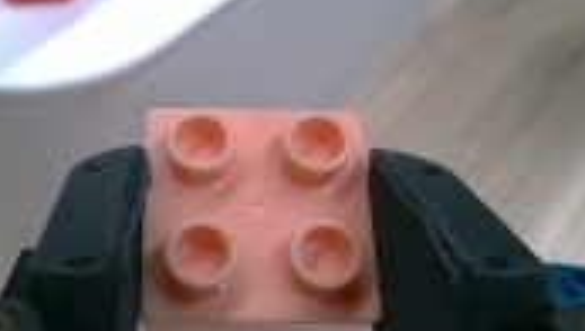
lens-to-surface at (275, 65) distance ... 7.4 inches
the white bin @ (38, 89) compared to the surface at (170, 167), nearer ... the surface at (170, 167)
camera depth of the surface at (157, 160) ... 3.8 inches
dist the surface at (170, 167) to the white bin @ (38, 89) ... 1.4 inches
